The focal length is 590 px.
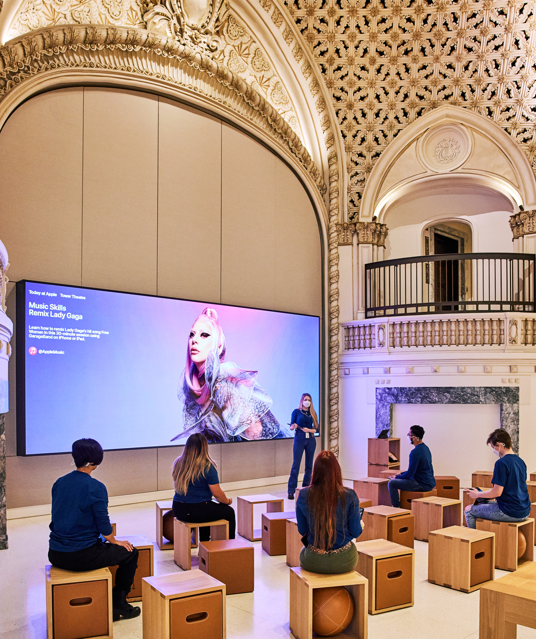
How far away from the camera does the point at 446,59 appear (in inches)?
404

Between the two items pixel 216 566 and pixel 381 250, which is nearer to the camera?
pixel 216 566

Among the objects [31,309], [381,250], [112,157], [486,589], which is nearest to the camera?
[486,589]

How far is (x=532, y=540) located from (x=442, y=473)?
4.18 m

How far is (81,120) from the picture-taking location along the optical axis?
7.68m

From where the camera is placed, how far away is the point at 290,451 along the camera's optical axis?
9812mm

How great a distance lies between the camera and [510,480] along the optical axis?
5.11 m

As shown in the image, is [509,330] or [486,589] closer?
[486,589]

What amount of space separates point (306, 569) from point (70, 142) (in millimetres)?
6093

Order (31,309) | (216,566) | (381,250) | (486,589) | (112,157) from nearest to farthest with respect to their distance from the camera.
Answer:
1. (486,589)
2. (216,566)
3. (31,309)
4. (112,157)
5. (381,250)

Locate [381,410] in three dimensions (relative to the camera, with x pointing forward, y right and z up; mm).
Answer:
(9859, 1904, -1529)

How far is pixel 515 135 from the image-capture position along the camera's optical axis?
10.1m

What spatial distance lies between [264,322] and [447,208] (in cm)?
527

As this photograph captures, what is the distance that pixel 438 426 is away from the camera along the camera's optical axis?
31.0ft

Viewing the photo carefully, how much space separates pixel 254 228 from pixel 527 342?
4.64m

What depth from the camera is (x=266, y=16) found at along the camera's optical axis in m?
9.70

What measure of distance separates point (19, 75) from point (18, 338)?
3.13m

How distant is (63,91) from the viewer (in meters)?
7.56

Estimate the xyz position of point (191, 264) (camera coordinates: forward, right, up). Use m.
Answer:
(8.69, -1.12, 0.81)

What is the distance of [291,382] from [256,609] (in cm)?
554

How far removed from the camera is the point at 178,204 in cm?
858

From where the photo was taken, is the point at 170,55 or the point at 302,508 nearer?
the point at 302,508

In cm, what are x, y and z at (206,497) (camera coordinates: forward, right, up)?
(505, -53, -152)
